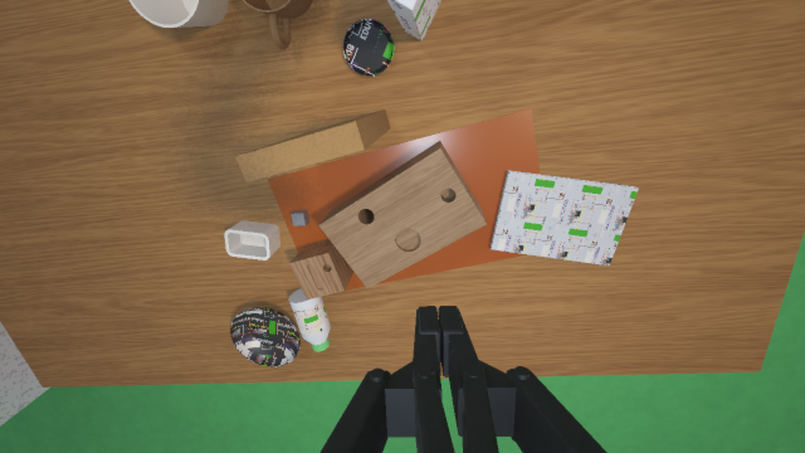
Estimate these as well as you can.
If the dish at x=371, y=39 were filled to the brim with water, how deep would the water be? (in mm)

8 mm

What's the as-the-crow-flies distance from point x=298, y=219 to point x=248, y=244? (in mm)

114 mm

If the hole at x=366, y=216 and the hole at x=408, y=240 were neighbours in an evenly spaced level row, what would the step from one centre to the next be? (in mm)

66 mm

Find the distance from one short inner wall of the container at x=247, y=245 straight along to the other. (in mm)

60 mm

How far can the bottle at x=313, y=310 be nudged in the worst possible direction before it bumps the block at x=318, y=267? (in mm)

11 mm

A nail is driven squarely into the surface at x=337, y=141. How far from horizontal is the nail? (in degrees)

90°

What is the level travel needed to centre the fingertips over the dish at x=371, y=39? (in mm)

176 mm

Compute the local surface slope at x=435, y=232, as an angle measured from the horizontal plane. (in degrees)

0°

